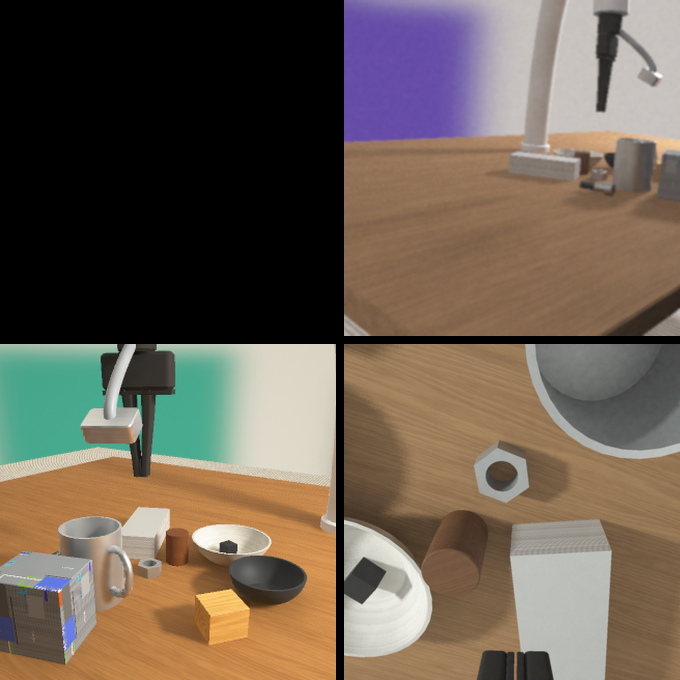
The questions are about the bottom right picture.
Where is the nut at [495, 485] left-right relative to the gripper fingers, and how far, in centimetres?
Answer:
Left 1.4 centimetres.
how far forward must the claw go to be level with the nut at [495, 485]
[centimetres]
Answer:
Roughly 13.9 centimetres.
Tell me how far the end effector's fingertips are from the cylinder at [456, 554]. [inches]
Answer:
Roughly 4.2 inches.
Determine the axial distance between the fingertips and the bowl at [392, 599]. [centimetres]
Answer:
Roughly 14.4 centimetres.
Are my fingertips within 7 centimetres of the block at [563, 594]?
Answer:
No.
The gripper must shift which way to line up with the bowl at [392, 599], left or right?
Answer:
Left.
